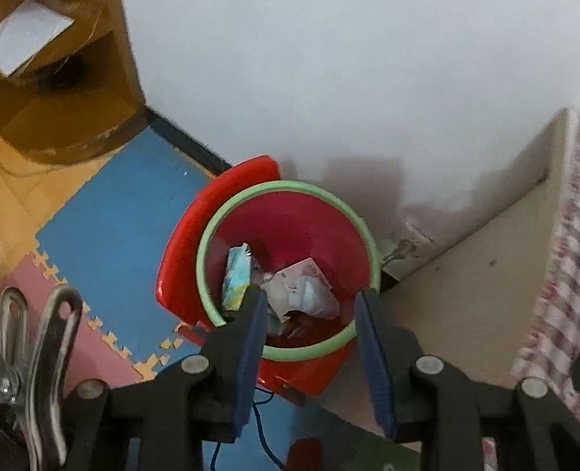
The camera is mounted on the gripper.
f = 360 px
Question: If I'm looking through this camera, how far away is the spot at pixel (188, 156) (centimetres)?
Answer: 103.3

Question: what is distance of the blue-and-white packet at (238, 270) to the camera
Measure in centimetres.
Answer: 51.7

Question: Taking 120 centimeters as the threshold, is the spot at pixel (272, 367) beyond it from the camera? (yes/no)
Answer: no

